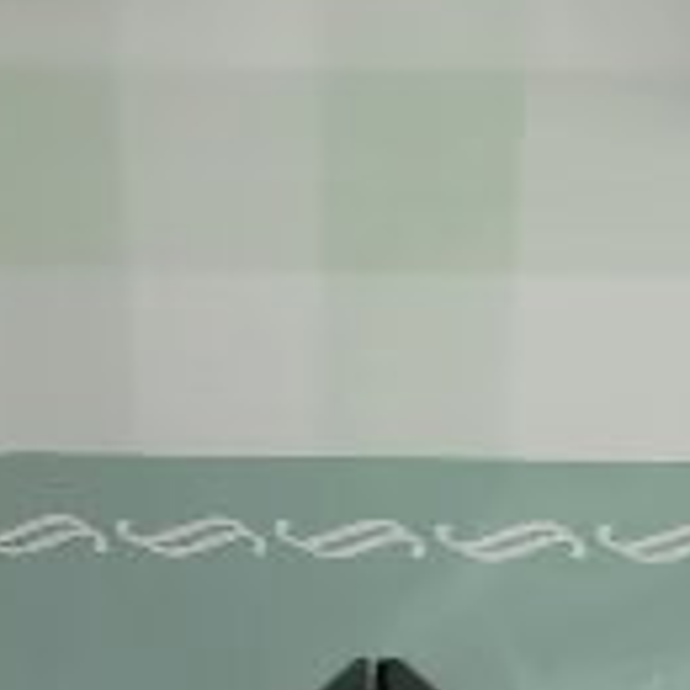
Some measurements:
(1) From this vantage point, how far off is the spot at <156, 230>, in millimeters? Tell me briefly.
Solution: From the viewpoint of this photo, the spot at <156, 230> is 269 mm away.
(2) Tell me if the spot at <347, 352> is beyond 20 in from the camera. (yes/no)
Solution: no
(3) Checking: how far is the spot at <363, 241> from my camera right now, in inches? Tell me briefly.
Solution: Measured from the camera, the spot at <363, 241> is 10.5 in away.
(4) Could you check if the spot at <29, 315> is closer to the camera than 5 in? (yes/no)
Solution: no
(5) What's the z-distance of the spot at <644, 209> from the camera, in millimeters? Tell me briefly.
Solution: The estimated depth of the spot at <644, 209> from the camera is 263 mm.
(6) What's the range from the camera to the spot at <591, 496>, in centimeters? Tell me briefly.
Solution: From the lens, the spot at <591, 496> is about 27.6 cm away.
